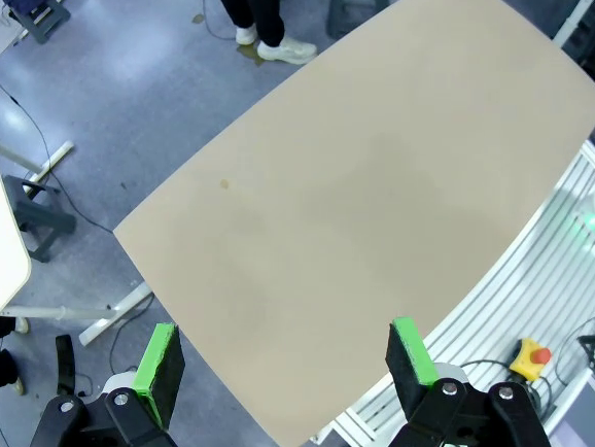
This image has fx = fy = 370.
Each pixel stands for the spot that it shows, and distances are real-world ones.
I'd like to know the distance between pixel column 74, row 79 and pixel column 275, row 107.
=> 198.2 centimetres
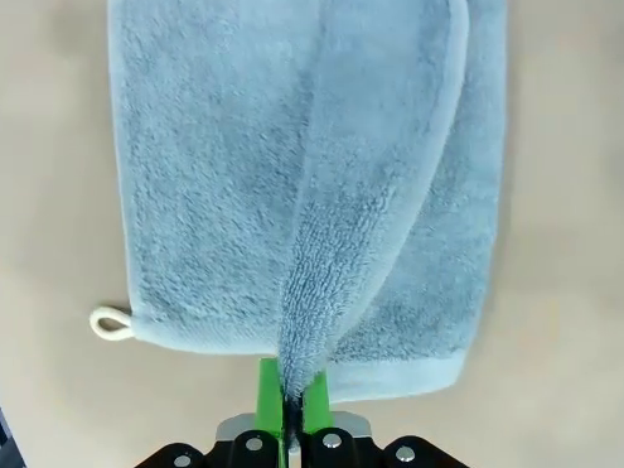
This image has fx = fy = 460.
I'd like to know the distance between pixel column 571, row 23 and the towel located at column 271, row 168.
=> 16.4 centimetres
